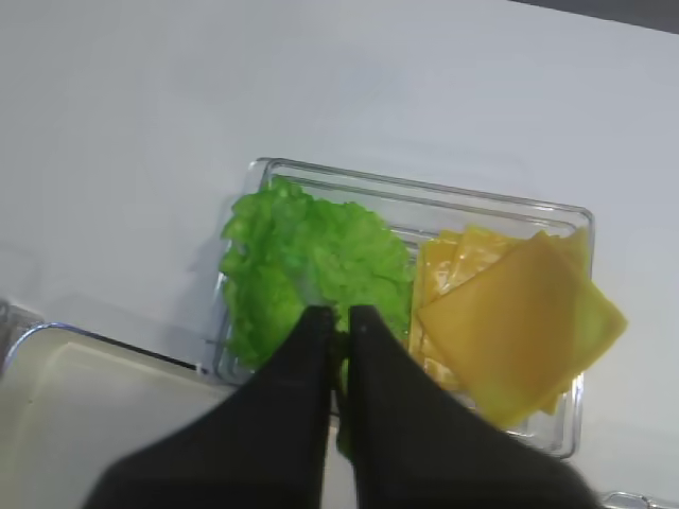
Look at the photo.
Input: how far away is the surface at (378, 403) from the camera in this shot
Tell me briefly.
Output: Roughly 0.075 m.
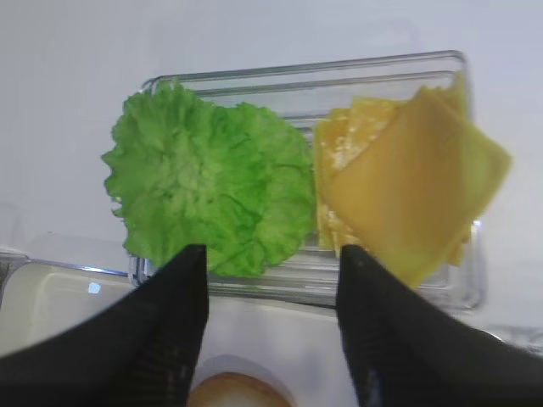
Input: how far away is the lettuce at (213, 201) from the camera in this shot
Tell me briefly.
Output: Roughly 0.264 m.
